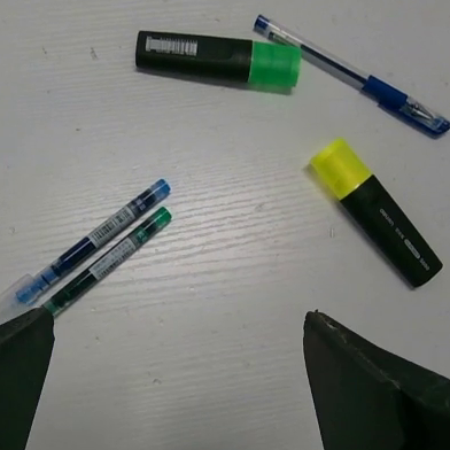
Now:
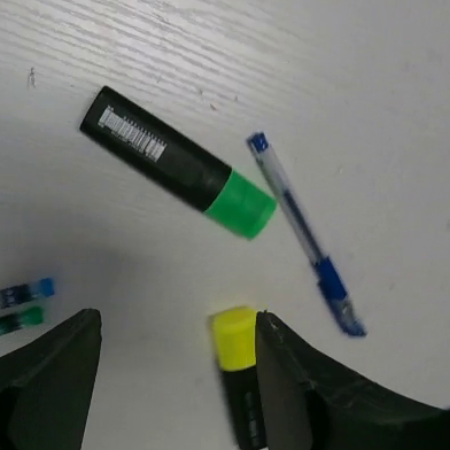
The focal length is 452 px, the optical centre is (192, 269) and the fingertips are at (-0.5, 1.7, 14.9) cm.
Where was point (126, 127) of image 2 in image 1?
[165, 43]
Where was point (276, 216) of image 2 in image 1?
[307, 69]
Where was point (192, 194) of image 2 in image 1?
[232, 70]
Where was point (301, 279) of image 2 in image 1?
[361, 107]
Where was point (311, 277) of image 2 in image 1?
[369, 102]
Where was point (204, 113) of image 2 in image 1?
[213, 25]
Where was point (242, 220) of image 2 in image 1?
[279, 75]
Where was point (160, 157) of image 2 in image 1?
[197, 51]
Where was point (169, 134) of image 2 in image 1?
[195, 36]
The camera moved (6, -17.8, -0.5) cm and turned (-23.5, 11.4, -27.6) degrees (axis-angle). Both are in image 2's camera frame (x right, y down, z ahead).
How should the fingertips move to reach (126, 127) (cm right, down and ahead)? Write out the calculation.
Match in image 1: (165, 43)
Lens distortion: small
Without the rotation = (165, 43) rotated by (23.5, -11.4, 27.6) degrees = (256, -271)
Disparity in y = -271 - 127 = -398 px
Pixels from centre = -271 - 269 = -540 px
Depth = (focal length * move down - pixels from centre * move ahead) / disparity = (452 * (-17.8) - (-540) * (-0.5)) / (-398) = (-8045.6 - 270) / (-398) = -8315.6 / (-398) = 20.9 cm
Right of the camera = (x - centre x) * depth / focal length = (126 - 192) * 20.9 / 452 = -3.1 cm
Down from the camera = (y - centre y) * depth / focal length = (127 - 269) * 20.9 / 452 = -6.6 cm
Offset = (right, down, depth) - fingertips = (-3.1, -6.6, 20.9) - (-0.5, 1.7, 14.9) = (-2.6, -8.3, 6.0) cm
Between the fingers? no
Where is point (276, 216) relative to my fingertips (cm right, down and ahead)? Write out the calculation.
Match in image 1: (307, 69)
Lens distortion: small
Without the rotation = (307, 69) rotated by (23.5, -11.4, 27.6) degrees = (383, -105)
Disparity in y = -105 - 216 = -321 px
Pixels from centre = -105 - 269 = -374 px
Depth = (focal length * move down - pixels from centre * move ahead) / disparity = (452 * (-17.8) - (-374) * (-0.5)) / (-321) = (-8045.6 - 187) / (-321) = -8232.6 / (-321) = 25.6 cm
Right of the camera = (x - centre x) * depth / focal length = (276 - 192) * 25.6 / 452 = 4.8 cm
Down from the camera = (y - centre y) * depth / focal length = (216 - 269) * 25.6 / 452 = -3.0 cm
Offset = (right, down, depth) - fingertips = (4.8, -3.0, 25.6) - (-0.5, 1.7, 14.9) = (5.3, -4.7, 10.7) cm
Between the fingers? no
